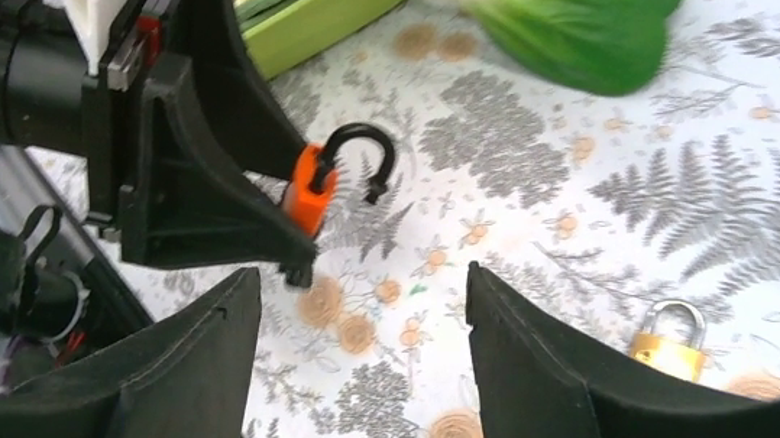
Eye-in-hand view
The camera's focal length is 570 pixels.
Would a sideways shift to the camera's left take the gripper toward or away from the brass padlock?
away from

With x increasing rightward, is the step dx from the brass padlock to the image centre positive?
no

